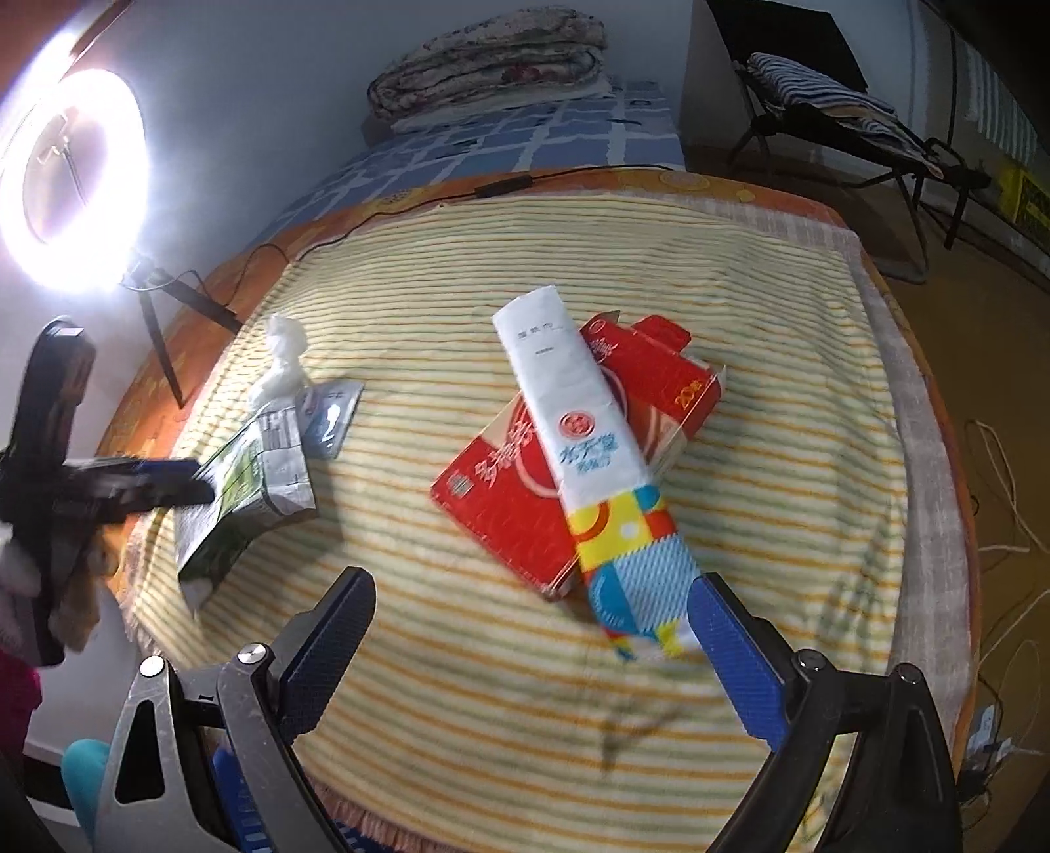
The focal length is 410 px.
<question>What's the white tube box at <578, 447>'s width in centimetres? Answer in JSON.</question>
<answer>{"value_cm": 3.8}</answer>
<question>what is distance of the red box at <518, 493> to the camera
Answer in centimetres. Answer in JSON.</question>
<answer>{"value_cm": 17.8}</answer>
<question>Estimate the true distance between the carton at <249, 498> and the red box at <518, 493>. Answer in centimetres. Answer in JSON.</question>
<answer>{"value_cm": 14.4}</answer>
